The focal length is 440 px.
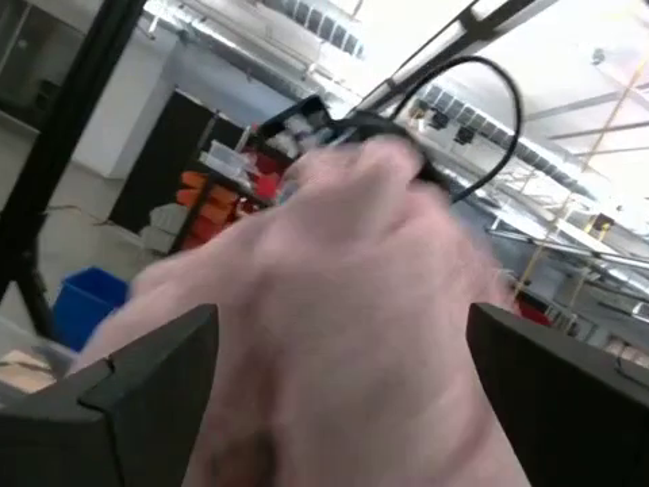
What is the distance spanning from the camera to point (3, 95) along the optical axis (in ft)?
15.908

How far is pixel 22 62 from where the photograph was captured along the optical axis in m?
4.882

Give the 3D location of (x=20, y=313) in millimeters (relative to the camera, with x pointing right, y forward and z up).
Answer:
(-410, 561, -94)

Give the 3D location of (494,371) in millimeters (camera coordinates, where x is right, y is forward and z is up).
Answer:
(36, 95, -27)

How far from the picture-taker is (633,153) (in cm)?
382.7

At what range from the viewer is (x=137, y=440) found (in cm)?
6.4

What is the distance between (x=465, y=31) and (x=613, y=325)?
4.507m

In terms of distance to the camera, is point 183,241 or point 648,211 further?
point 648,211

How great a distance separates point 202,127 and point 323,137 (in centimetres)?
480.0

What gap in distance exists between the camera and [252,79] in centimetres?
526.2

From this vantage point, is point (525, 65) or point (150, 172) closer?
point (525, 65)

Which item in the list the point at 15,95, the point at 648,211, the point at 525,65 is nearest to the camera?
the point at 525,65

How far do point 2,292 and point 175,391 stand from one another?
0.613 meters

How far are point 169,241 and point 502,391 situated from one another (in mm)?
2864

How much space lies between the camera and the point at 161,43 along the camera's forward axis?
508.7cm

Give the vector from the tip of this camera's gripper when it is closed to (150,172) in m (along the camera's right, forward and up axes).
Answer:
(-1.916, 4.579, 0.799)

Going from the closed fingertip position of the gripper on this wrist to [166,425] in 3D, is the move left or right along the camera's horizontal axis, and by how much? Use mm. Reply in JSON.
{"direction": "left", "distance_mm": 32}

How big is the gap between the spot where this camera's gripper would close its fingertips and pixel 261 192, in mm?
2648

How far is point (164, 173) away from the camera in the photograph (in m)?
4.705

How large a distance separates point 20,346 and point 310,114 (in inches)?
19.92

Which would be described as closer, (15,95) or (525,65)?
(525,65)

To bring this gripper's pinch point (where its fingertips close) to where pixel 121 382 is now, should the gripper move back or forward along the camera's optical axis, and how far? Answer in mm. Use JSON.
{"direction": "back", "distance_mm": 45}

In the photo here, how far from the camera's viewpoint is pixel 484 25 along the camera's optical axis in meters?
2.041

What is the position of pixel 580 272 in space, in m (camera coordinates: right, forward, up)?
(3.056, 5.360, -0.350)

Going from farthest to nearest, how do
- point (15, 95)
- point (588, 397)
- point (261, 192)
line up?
point (15, 95) > point (261, 192) > point (588, 397)

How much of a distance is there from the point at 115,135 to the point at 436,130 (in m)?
3.721

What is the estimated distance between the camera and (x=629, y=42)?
9.123ft
